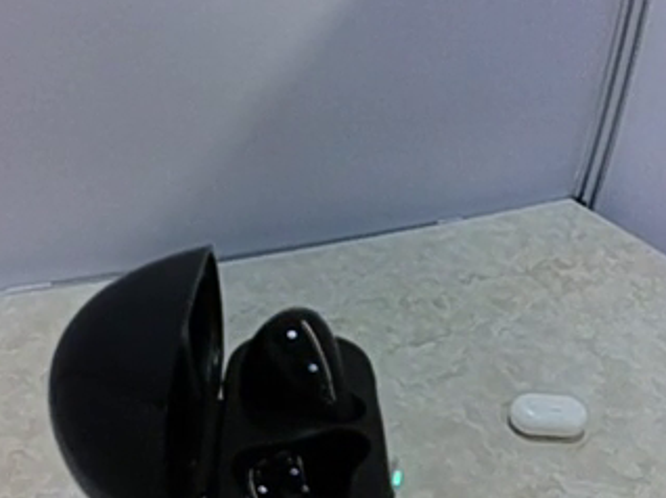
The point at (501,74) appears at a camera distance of 84.5 centimeters.
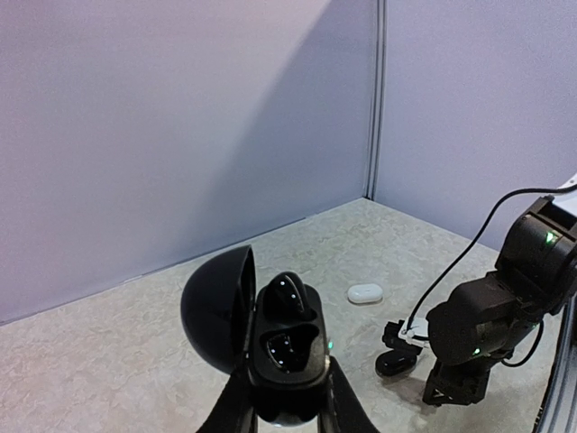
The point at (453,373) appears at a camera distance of 26.7 centimeters.
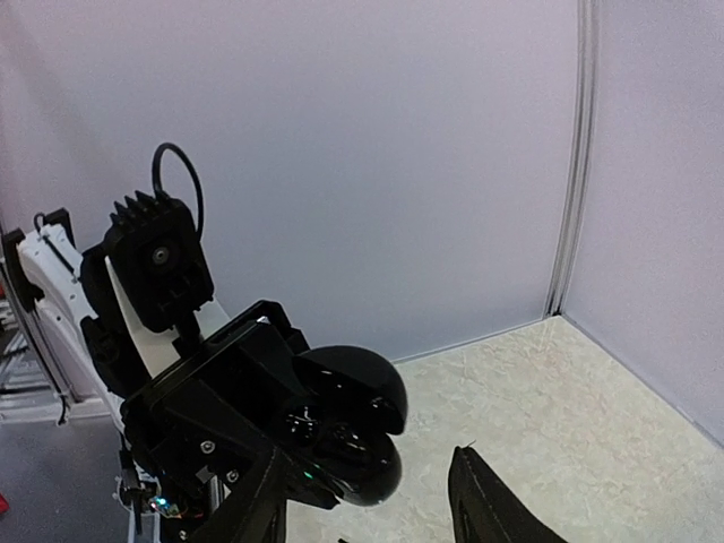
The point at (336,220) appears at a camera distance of 57.5 centimeters.
